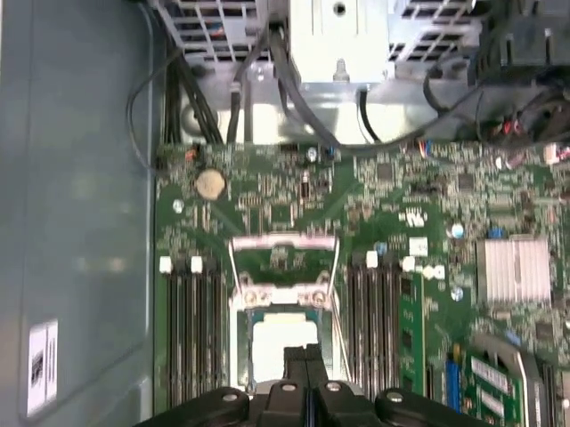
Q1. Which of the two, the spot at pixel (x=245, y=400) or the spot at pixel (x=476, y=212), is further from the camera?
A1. The spot at pixel (x=476, y=212) is farther.

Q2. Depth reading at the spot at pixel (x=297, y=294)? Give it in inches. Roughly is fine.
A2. The depth is 9 inches.

